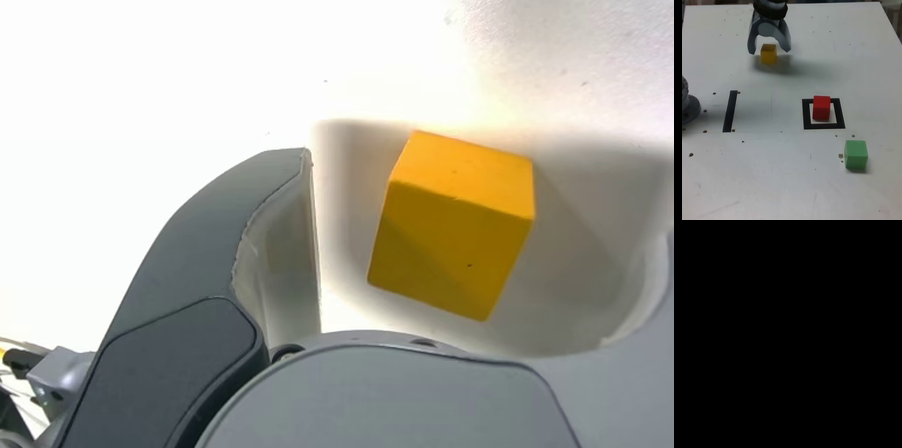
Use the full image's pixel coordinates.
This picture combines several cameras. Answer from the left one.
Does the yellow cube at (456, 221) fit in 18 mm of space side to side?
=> no
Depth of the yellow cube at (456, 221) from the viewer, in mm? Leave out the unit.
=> 127
